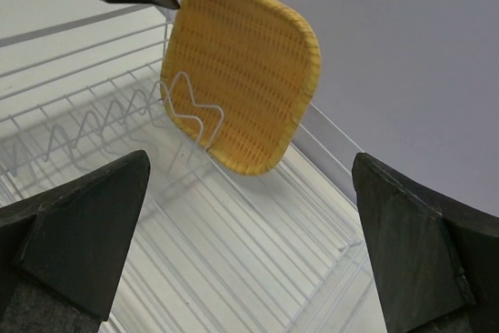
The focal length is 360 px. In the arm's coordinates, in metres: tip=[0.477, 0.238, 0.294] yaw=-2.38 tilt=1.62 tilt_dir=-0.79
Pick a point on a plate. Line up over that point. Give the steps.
Plate: pixel (241, 73)
Where the gripper would land: (160, 318)
Offset right in the image ~ 0.026 m
Offset up in the image ~ 0.206 m
Image right, in the arm's axes = (cos(yaw), sin(yaw)) = (cos(-2.38), sin(-2.38)) = (-0.724, -0.690)
Image up, in the arm's axes = (-sin(yaw), cos(yaw)) = (0.690, -0.724)
Move = offset right * image right + offset up * image up = 0.026 * (-0.724, -0.690) + 0.206 * (0.690, -0.724) = (0.123, -0.167) m
Goal = tip + move = (0.477, 0.238) + (0.123, -0.167) = (0.600, 0.071) m
Distance to move = sqrt(0.123**2 + (-0.167)**2) = 0.207 m
Lined up before moving (within 0.02 m)? 0.207 >= 0.02, so no
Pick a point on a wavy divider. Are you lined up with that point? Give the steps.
Wavy divider: pixel (208, 106)
Where the gripper would land: (160, 318)
Offset right in the image ~ 0.004 m
Offset up in the image ~ 0.200 m
Image right, in the arm's axes = (cos(yaw), sin(yaw)) = (cos(-2.38), sin(-2.38)) = (-0.724, -0.690)
Image up, in the arm's axes = (-sin(yaw), cos(yaw)) = (0.690, -0.724)
Move = offset right * image right + offset up * image up = 0.004 * (-0.724, -0.690) + 0.200 * (0.690, -0.724) = (0.135, -0.148) m
Goal = tip + move = (0.477, 0.238) + (0.135, -0.148) = (0.612, 0.090) m
Distance to move = sqrt(0.135**2 + (-0.148)**2) = 0.200 m
Lined up (within 0.02 m)? 0.200 >= 0.02, so no
